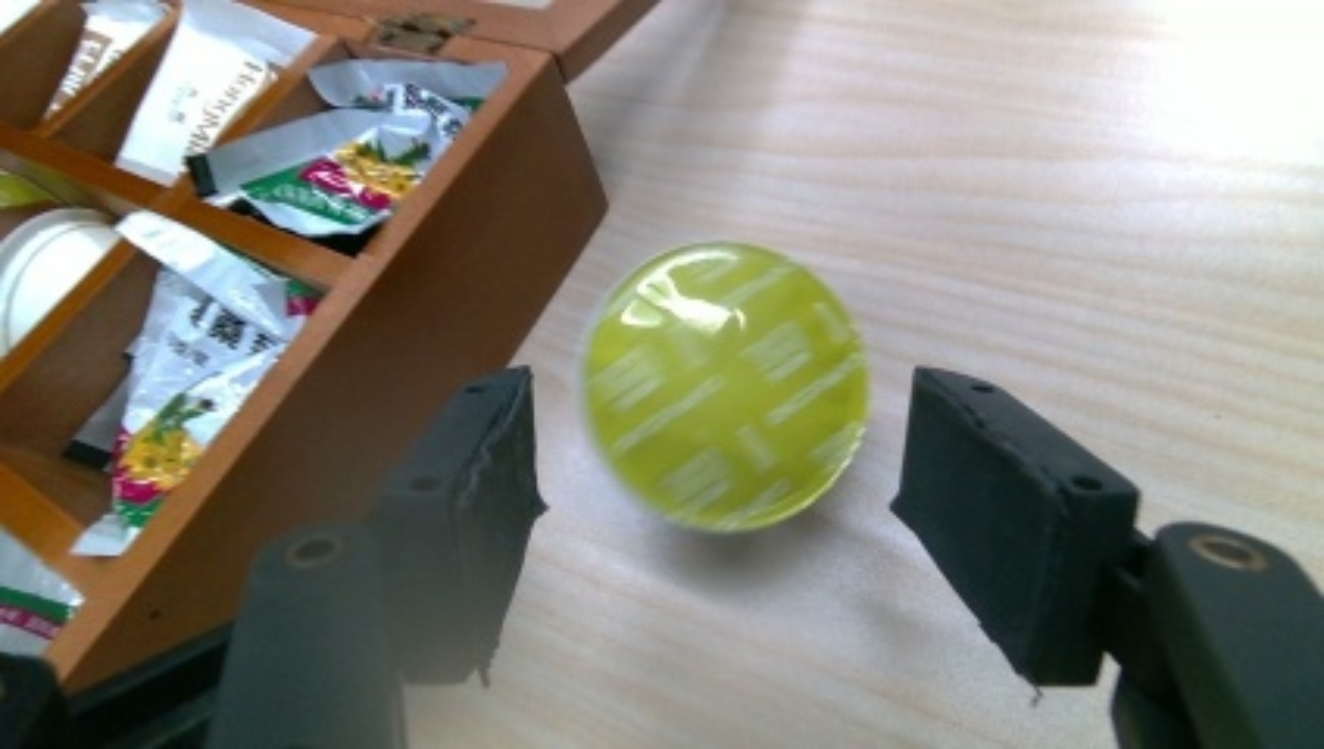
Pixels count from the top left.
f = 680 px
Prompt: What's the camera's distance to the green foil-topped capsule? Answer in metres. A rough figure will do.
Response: 0.12

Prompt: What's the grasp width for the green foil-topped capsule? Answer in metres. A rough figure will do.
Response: 0.05

